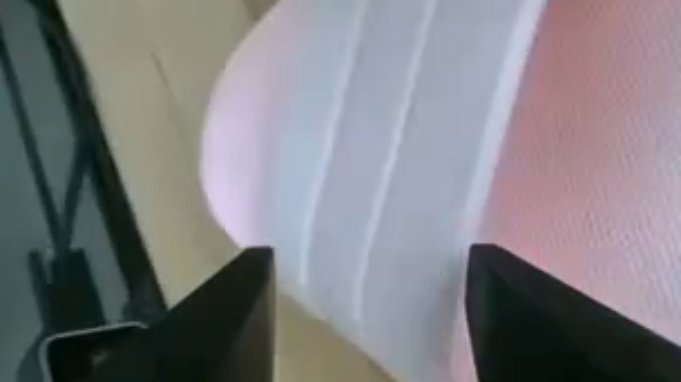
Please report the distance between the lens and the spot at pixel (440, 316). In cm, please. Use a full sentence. The distance between the lens and the spot at pixel (440, 316) is 12.2 cm.
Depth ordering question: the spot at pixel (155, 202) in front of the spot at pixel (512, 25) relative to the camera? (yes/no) No
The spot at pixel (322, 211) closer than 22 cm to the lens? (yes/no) Yes
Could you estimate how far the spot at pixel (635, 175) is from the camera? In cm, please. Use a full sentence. The spot at pixel (635, 175) sits 13.8 cm from the camera.
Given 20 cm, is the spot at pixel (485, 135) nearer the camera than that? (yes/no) Yes
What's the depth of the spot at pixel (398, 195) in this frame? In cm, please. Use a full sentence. The spot at pixel (398, 195) sits 12.9 cm from the camera.
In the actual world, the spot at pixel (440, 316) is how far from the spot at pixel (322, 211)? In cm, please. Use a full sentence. The 3D distance between the spot at pixel (440, 316) and the spot at pixel (322, 211) comes to 3.5 cm.
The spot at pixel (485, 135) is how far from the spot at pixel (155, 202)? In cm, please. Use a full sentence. Measured in 3D, the distance from the spot at pixel (155, 202) to the spot at pixel (485, 135) is 20.4 cm.
